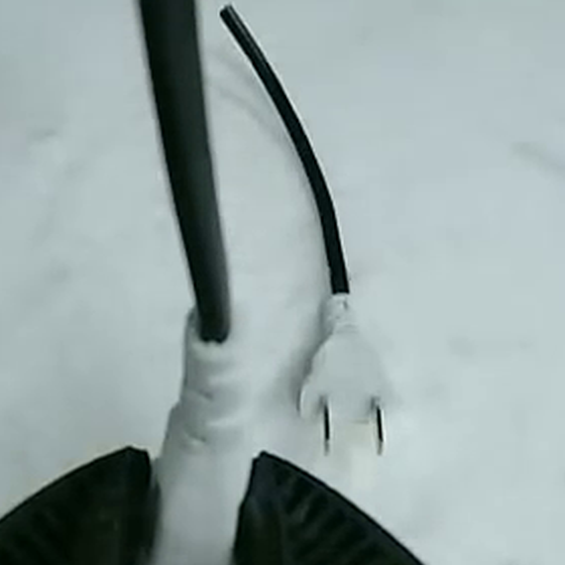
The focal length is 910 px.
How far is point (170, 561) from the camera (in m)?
0.129
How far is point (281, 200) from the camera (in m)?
0.289
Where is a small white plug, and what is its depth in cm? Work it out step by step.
Location: (348, 386)
Endpoints: (309, 369), (385, 380)
Size in the image = √((385 - 309)² + (380 - 369)²) = 77 px
Physical size ≈ 1.9 cm
Distance = focal length · physical size / size in the image = 910 · 1.9 / 77 = 22.5 cm
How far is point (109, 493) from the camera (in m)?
0.122
